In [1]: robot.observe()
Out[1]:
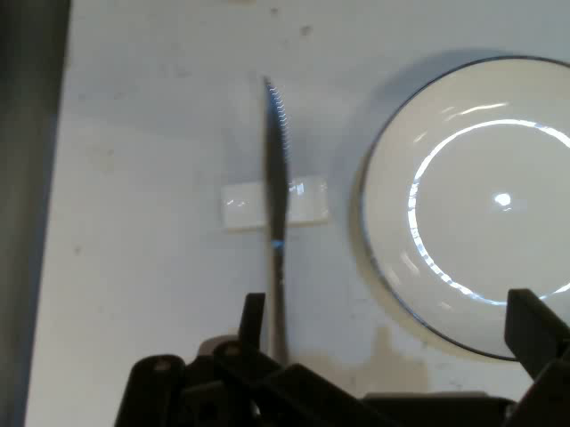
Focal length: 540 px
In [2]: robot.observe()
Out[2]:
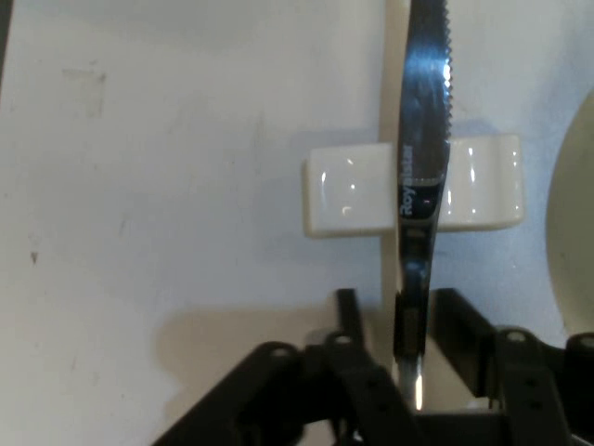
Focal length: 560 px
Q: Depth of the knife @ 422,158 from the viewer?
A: about 19.2 cm
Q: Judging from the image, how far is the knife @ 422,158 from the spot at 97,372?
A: about 15.0 cm
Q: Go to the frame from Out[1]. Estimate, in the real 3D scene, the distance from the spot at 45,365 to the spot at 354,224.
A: about 24.2 cm
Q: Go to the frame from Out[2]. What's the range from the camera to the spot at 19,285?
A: about 23.0 cm
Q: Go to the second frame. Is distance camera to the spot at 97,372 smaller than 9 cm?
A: no
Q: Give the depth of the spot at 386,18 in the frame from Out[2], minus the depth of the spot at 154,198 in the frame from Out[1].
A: -17.5 cm
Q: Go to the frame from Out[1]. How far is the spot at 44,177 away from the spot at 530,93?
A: about 34.3 cm
